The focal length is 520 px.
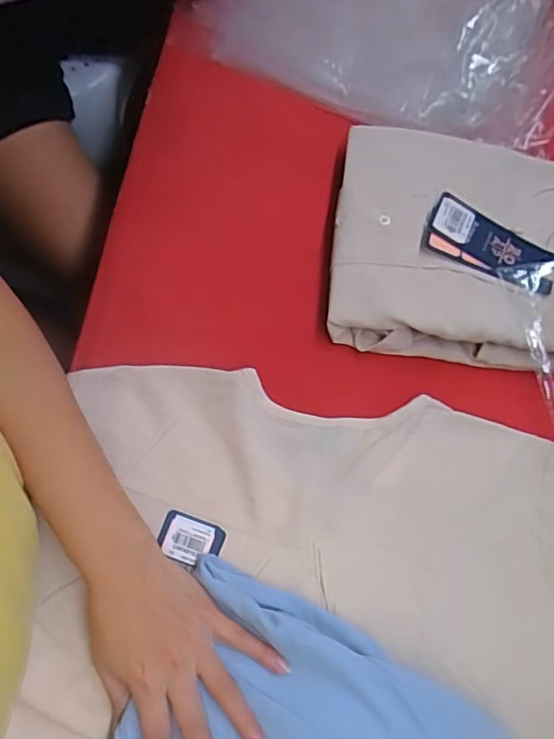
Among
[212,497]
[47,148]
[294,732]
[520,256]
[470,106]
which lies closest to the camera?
[294,732]

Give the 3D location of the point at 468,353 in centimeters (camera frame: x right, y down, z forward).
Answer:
(16.3, -0.6, 46.7)

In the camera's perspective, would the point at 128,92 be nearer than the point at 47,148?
No

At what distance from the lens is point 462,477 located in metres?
0.425

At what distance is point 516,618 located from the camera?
1.264 ft

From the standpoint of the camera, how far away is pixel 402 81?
0.596 meters

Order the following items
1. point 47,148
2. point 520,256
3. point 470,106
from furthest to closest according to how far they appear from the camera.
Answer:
1. point 47,148
2. point 470,106
3. point 520,256

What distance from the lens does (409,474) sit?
0.421m

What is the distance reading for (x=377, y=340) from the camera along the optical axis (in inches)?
18.21

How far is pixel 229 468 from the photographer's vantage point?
41.2 cm

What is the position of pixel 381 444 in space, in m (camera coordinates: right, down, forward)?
(0.085, 0.068, 0.429)

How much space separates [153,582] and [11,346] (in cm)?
17.8

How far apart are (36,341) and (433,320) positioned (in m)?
0.308

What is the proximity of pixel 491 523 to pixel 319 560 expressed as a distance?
5.66 inches

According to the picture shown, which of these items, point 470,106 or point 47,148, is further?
point 47,148

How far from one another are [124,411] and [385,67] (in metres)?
0.448

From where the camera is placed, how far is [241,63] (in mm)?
593

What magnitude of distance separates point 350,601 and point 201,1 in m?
0.614

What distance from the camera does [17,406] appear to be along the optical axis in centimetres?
31.0

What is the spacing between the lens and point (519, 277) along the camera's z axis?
18.33 inches

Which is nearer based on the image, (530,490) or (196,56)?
(530,490)

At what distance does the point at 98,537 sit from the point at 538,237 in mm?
447

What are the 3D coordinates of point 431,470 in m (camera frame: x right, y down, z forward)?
(0.124, 0.088, 0.423)
